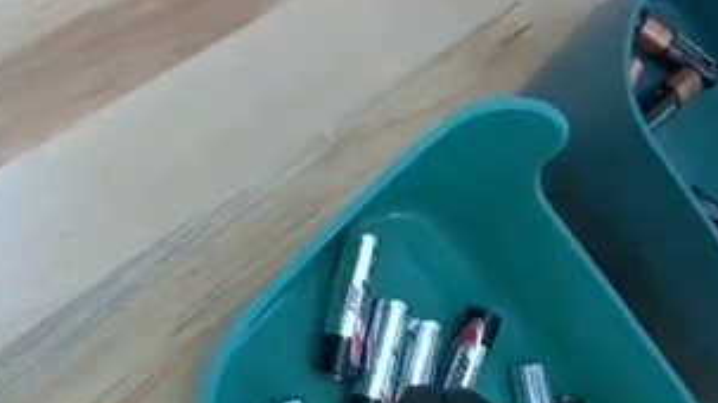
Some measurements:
Please tell me the depth of the spot at pixel (x=283, y=186) as seen from the camera. Use a full sentence.
The distance between the lens and the spot at pixel (x=283, y=186) is 267 millimeters.
What's the z-distance of the spot at pixel (x=36, y=373) from the camera? Use a full sentence.
The spot at pixel (x=36, y=373) has a depth from the camera of 223 millimeters.
Please tell me the depth of the spot at pixel (x=392, y=250) as seen from the camera. Use a full sentence.
Along the camera's viewing axis, the spot at pixel (x=392, y=250) is 274 millimeters out.
Could you tell me how far apart the spot at pixel (x=271, y=10) and the spot at pixel (x=593, y=316) really are? Use a full sentence.
The actual distance between the spot at pixel (x=271, y=10) and the spot at pixel (x=593, y=316) is close to 155 millimeters.
does the spot at pixel (x=271, y=10) exceed 130 millimeters in distance from the camera
Reply YES or NO.
YES
The spot at pixel (x=593, y=316): less than 600 millimeters from camera? Reply YES or NO.
YES
Taking 600 millimeters as the threshold, is the spot at pixel (x=413, y=264) beyond it from the camera? Reply YES or NO.
NO
Is the spot at pixel (x=176, y=280) more distant from the camera than 100 millimeters? Reply YES or NO.
YES
